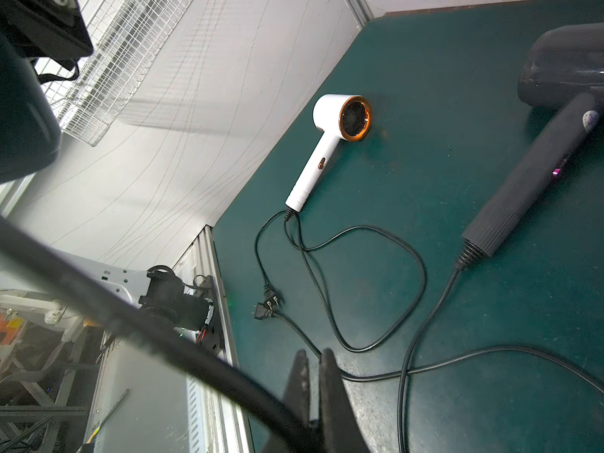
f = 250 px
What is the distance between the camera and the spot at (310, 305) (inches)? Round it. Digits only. 16
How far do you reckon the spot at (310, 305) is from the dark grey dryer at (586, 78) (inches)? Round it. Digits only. 16
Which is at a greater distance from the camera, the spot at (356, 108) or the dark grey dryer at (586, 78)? spot at (356, 108)
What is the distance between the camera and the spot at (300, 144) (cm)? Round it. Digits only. 66
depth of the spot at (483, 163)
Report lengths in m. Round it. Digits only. 0.32
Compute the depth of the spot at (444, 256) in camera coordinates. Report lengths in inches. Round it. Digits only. 12
